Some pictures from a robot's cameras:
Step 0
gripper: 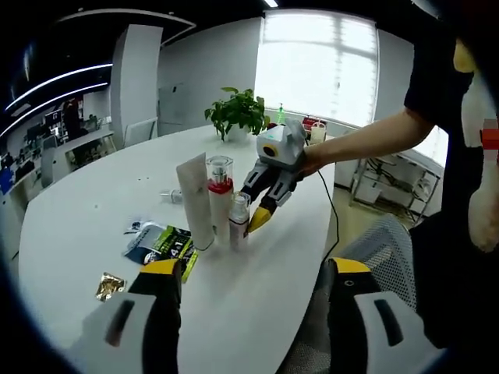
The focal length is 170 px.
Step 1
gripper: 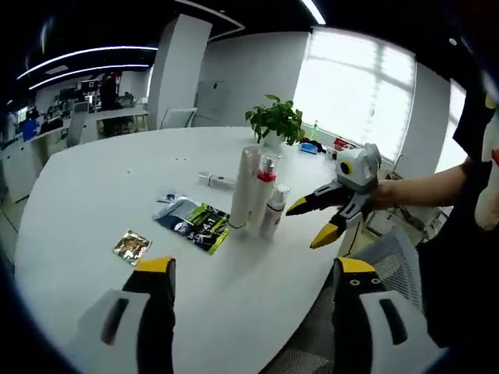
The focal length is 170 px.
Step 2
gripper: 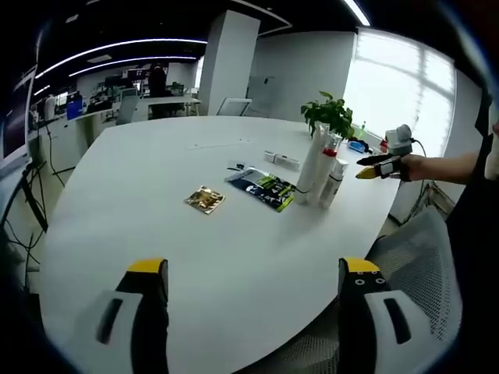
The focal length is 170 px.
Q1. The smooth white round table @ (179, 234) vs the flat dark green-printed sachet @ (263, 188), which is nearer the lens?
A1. the smooth white round table

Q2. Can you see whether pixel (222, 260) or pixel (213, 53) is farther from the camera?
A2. pixel (213, 53)

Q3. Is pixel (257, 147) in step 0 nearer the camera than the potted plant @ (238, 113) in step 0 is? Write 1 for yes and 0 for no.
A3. 1

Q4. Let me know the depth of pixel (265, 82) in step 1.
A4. 2.415 meters

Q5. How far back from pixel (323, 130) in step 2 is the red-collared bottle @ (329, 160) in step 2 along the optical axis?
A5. 0.055 meters

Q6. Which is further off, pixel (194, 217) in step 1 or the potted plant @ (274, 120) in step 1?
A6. the potted plant @ (274, 120) in step 1

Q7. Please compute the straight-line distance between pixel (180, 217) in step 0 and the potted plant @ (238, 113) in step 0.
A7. 0.669 meters

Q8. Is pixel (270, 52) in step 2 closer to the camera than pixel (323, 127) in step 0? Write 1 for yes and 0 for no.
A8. 0

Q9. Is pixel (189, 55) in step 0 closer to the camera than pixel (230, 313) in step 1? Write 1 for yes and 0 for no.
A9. 0

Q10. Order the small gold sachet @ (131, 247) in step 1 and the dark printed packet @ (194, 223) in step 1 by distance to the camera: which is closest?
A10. the small gold sachet

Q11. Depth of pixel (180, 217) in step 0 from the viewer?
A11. 0.370 meters

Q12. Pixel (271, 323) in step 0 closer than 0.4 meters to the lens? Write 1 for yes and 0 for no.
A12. 1

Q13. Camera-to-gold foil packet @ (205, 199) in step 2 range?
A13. 0.329 meters

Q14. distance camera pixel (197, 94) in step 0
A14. 2.592 meters

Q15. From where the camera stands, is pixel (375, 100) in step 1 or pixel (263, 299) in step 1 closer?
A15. pixel (263, 299) in step 1

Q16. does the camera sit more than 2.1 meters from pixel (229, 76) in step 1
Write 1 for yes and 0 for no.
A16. 1

